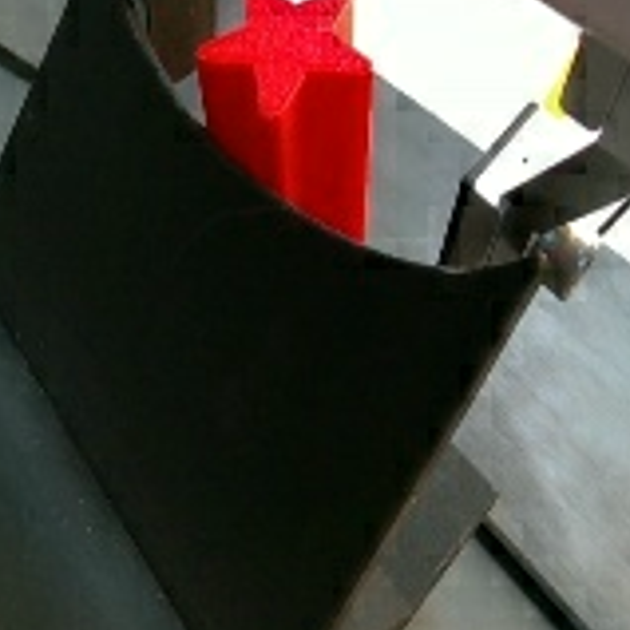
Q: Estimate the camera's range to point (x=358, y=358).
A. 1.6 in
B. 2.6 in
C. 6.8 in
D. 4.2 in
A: D. 4.2 in
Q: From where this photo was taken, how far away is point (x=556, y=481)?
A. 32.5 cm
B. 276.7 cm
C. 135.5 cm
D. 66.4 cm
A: A. 32.5 cm
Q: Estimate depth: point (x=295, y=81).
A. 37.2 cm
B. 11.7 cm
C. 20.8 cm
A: B. 11.7 cm
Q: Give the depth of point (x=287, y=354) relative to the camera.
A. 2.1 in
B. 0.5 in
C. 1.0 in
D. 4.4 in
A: D. 4.4 in
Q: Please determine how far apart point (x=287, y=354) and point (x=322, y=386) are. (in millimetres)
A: 8 mm.
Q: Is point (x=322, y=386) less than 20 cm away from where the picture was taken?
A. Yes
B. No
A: A. Yes
